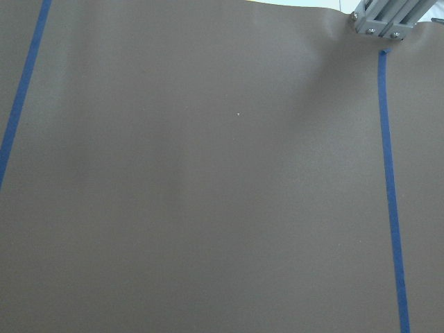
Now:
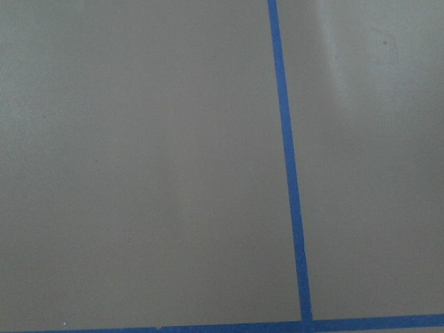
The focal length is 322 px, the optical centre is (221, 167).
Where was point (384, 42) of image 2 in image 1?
[146, 70]
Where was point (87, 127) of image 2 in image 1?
out of view
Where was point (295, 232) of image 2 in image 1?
out of view
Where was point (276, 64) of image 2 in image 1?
[27, 71]
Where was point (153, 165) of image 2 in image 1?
out of view
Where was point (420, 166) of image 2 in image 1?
[134, 200]
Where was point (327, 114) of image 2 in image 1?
[60, 133]
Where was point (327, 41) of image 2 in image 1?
[88, 57]
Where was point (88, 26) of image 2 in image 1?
out of view
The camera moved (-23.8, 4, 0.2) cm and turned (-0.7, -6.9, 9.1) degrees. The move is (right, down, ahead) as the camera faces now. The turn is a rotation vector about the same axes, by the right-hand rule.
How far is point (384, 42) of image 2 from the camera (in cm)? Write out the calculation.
In image 1: (146, 70)
Lens distortion: small
Without the rotation = (146, 70) rotated by (0.7, 6.9, -9.1) degrees = (171, 78)
Disparity in x = 171 − 384 = -213 px
Pixels from centre = 171 − 221 = -50 px
Depth = (focal length × move right − pixels from centre × move ahead) / disparity = (322 × (-23.8) − (-50) × 0.2) / (-213) = (-7663.6 − (-10)) / (-213) = -7653.6 / (-213) = 35.9 cm
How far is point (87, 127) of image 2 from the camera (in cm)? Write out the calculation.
In image 1: out of view, so can't triangulate
Depth ≈ 35.3 cm
